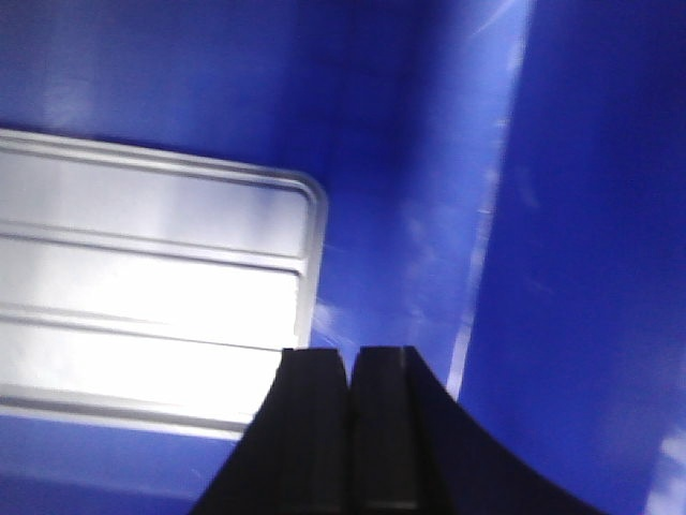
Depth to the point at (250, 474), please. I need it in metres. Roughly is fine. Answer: 0.07 m
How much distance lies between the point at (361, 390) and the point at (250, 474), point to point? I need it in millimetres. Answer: 27 mm
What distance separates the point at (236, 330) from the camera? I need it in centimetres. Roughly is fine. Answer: 29 cm
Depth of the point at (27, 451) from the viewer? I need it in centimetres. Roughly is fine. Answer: 26 cm
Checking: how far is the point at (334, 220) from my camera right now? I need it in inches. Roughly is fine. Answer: 11 in
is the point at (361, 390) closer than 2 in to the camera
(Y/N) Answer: N
